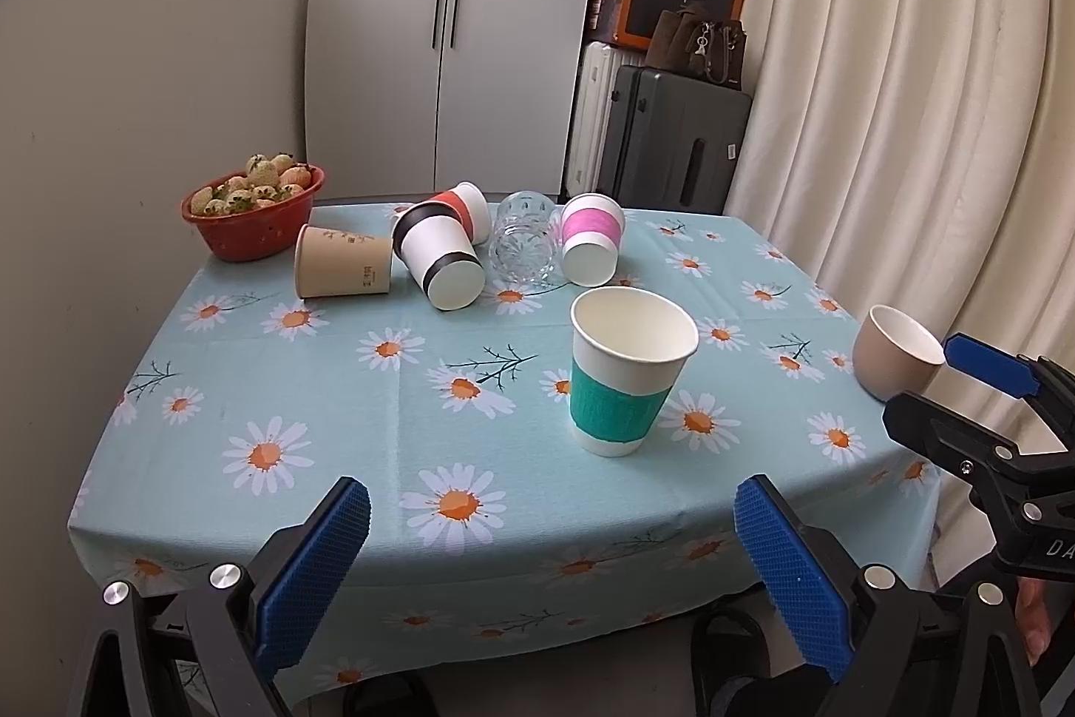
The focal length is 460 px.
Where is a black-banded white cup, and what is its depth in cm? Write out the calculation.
Position in the image: (432, 241)
Opposite edges: (408, 269), (469, 242)
Apparent span = sqrt((469 - 408)^2 + (269 - 242)^2) = 67 px
Actual span ≈ 6.0 cm
Distance from the camera = focal length * actual span / apparent span = 460 * 6.0 / 67 = 41.2 cm
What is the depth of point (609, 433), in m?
0.279
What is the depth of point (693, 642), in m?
0.550
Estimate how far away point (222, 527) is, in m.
0.202
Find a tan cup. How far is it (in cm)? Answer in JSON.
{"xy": [895, 351], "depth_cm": 33.8}
